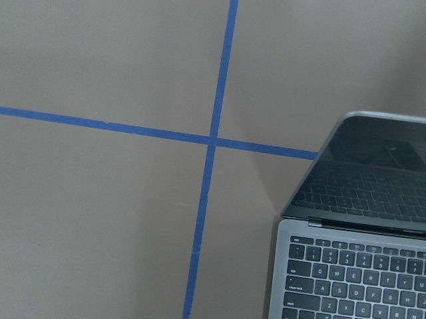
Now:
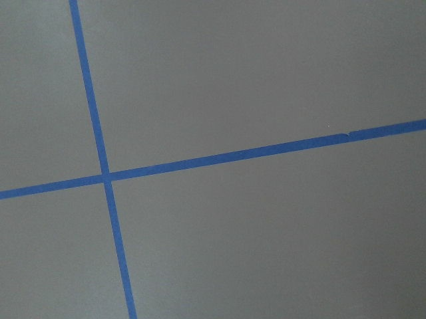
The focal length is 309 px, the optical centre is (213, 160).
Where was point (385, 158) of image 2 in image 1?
[127, 151]
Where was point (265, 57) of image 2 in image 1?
[67, 44]
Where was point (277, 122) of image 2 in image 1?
[59, 97]
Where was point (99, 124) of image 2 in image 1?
out of view
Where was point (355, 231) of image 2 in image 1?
[89, 201]
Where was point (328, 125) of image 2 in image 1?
[95, 112]
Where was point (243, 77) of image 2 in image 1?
[46, 53]
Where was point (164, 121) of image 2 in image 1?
out of view
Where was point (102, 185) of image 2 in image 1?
out of view
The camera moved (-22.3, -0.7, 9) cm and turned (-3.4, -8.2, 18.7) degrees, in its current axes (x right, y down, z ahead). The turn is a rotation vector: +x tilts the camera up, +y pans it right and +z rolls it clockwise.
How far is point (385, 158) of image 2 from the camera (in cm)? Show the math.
In image 1: (127, 151)
Lens distortion: small
Without the rotation = (127, 151) rotated by (3.4, 8.2, -18.7) degrees = (171, 154)
Parallax in x = 171 - 385 = -214 px
Pixels from centre = 171 - 213 = -42 px
Depth = (focal length · move right - pixels from centre · move ahead) / parallax = (309 · (-22.3) - (-42) · 9) / (-214) = (-6890.7 - (-378)) / (-214) = -6512.7 / (-214) = 30.4 cm
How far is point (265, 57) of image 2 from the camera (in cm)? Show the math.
In image 1: (67, 44)
Lens distortion: small
Without the rotation = (67, 44) rotated by (3.4, 8.2, -18.7) degrees = (85, 75)
Parallax in x = 85 - 265 = -180 px
Pixels from centre = 85 - 213 = -128 px
Depth = (focal length · move right - pixels from centre · move ahead) / parallax = (309 · (-22.3) - (-128) · 9) / (-180) = (-6890.7 - (-1152)) / (-180) = -5738.7 / (-180) = 31.9 cm
